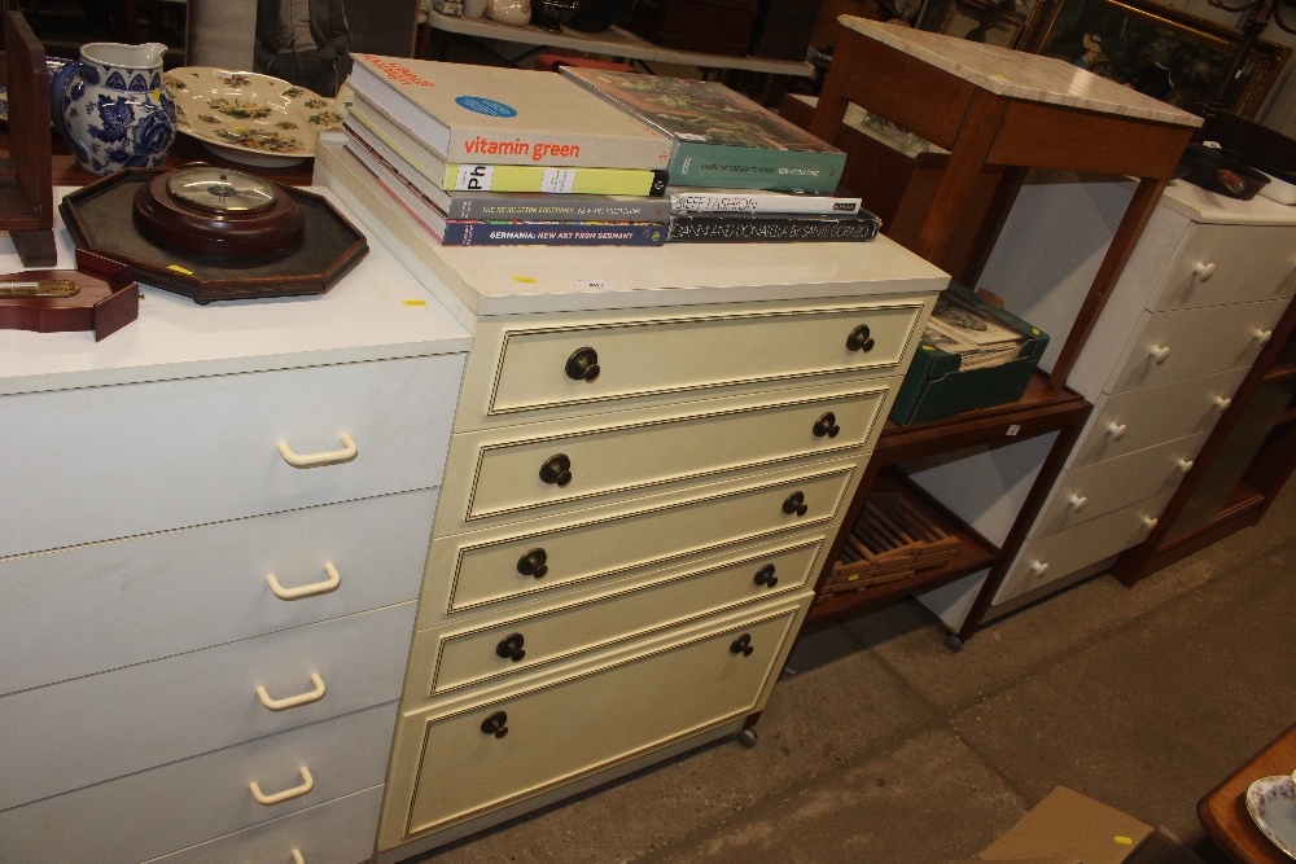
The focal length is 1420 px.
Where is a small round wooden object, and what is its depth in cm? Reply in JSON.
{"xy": [218, 213], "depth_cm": 164.8}
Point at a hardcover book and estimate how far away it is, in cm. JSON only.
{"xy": [504, 114], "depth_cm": 178.5}
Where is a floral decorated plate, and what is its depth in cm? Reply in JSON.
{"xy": [250, 114], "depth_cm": 208.9}
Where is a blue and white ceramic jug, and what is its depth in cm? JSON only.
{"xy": [114, 106], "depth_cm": 178.0}
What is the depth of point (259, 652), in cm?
180.8
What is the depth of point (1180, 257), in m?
2.673
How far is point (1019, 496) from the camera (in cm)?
303.2
